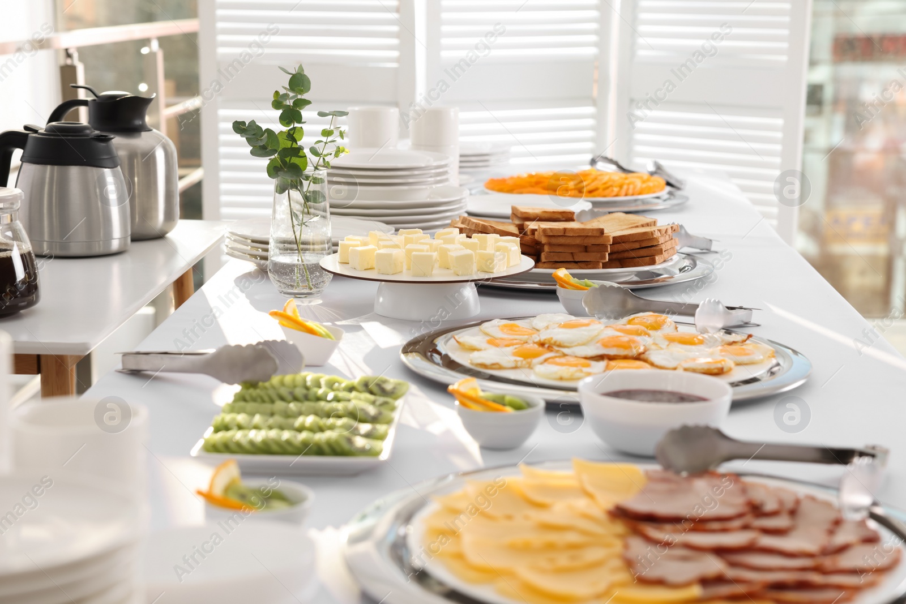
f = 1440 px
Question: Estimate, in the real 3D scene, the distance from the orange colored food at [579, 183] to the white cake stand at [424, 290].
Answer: 3.0 ft

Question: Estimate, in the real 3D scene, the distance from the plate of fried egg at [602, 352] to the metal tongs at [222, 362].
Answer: 1.3 ft

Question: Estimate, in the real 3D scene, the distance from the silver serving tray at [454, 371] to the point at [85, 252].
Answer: 3.1 ft

